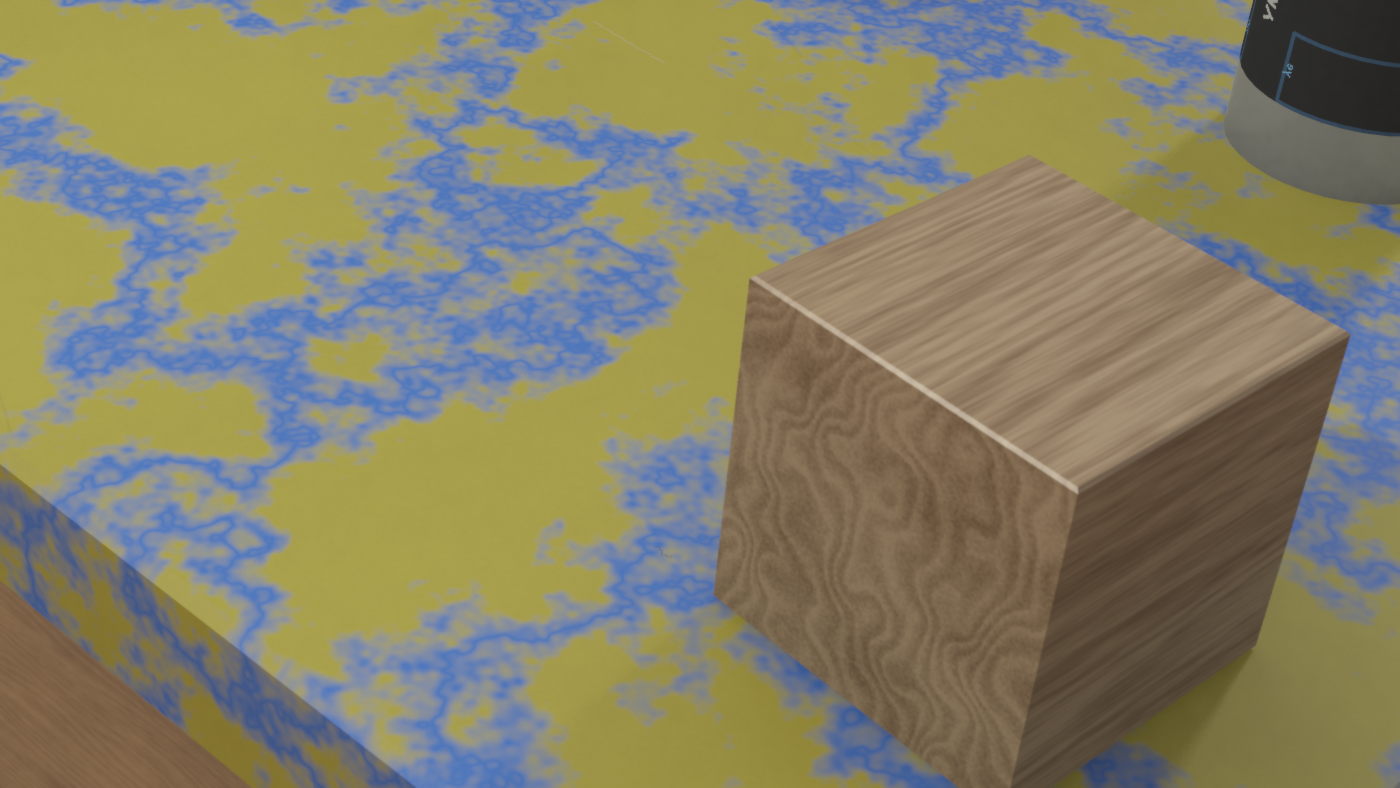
Q: Tell me the distance between the camera and the cube near (1016, 469). Tell me briefly.
A: I'd estimate 26.9 centimetres.
Q: Next: depth of the spot at (1099, 66) minus depth of the spot at (99, 216). Tell me briefly.
A: Looks like 7.8 centimetres.
Q: Checking: how far is the cube near (1016, 469) from the spot at (1022, 676)? Tell me briefly.
A: It comes to 2.9 centimetres.
Q: From where this photo was taken, how far away is the spot at (1016, 489)? Tell me briefly.
A: Estimated at 27.1 centimetres.
Q: I'm checking: the spot at (1255, 43) further than 59 centimetres from the camera? Answer yes or no.
A: no
Q: Is the spot at (856, 410) less than 49 centimetres out from the lens? Answer yes or no.
A: yes
Q: I'd like the distance from the camera to the spot at (1033, 592). Tell me briefly.
A: The depth is 27.5 centimetres.
